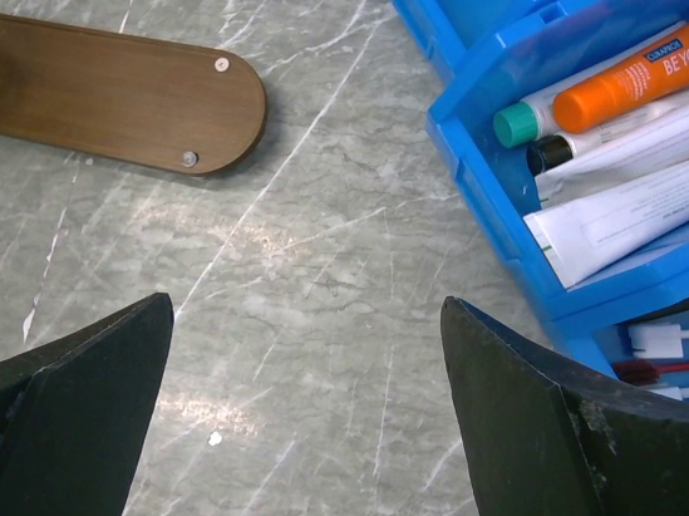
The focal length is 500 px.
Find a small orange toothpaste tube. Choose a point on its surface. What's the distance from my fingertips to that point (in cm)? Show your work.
Where the fingertips would meet: at (303, 307), depth ~ 14.9 cm
Small orange toothpaste tube: at (679, 60), depth ~ 31.7 cm
Forward = object depth - fingertip depth = 31.7 - 14.9 = 16.8 cm
Right of the fingertips ~ 23.8 cm
Down from the fingertips ~ -13.9 cm
Total distance = sqrt(forward**2 + right**2 + down**2) = sqrt(16.8**2 + 23.8**2 + (-13.9)**2) = 32.3 cm
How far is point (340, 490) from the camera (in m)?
0.34
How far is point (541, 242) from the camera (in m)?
0.30
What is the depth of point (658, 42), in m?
0.32
